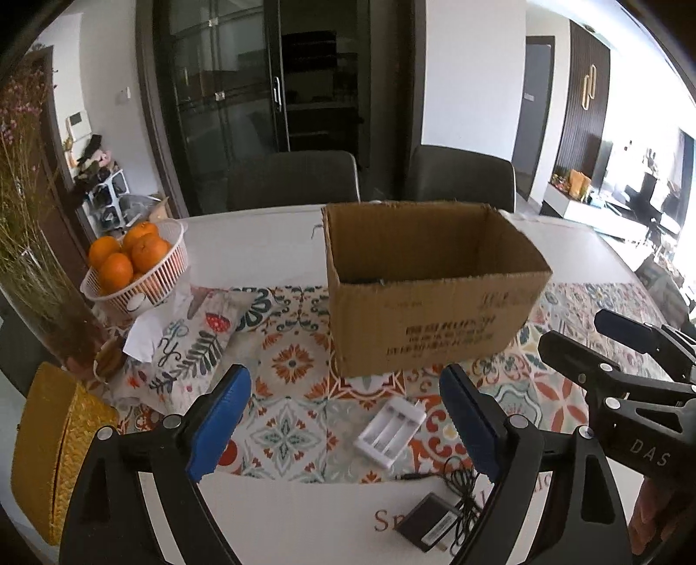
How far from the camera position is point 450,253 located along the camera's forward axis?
0.368m

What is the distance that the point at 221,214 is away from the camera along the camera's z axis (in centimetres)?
63.4

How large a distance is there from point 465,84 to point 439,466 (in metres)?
1.552

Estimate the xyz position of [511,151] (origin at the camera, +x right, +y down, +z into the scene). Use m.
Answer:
(0.992, -0.858, 1.198)

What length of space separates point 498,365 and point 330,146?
8.147 ft

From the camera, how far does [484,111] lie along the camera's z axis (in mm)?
1048

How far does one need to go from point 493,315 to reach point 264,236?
0.462 metres

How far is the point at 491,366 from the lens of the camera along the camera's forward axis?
31.2cm

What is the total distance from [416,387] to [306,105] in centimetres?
256.3

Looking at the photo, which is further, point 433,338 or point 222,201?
point 222,201

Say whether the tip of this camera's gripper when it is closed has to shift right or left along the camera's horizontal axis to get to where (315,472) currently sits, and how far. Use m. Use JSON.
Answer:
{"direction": "left", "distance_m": 0.030}

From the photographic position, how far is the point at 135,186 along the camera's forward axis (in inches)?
49.71

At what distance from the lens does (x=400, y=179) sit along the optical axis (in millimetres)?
1599

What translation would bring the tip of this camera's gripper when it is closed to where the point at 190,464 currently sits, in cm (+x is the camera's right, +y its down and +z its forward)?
(-4.3, 1.3, -7.6)

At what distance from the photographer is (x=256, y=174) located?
0.643m

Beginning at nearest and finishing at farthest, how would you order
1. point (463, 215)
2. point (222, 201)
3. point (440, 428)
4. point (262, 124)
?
point (440, 428)
point (463, 215)
point (262, 124)
point (222, 201)

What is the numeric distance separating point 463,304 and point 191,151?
1.744m

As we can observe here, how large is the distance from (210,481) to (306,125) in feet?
8.668

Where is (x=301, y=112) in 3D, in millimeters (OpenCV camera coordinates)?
(-404, -1702, 2045)

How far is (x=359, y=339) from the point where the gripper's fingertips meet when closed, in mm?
120

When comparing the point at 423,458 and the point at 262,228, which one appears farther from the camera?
the point at 262,228

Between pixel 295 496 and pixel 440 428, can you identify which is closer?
pixel 295 496

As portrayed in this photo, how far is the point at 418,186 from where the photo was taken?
2.532ft

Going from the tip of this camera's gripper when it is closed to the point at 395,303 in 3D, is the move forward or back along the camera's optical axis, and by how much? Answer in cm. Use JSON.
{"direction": "forward", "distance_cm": 8.8}

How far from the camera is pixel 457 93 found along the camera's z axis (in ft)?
3.262

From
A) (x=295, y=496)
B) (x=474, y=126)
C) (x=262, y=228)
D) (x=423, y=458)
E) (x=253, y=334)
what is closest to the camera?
(x=295, y=496)

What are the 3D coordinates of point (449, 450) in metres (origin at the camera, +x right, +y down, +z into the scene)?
(0.114, 0.170, 0.241)
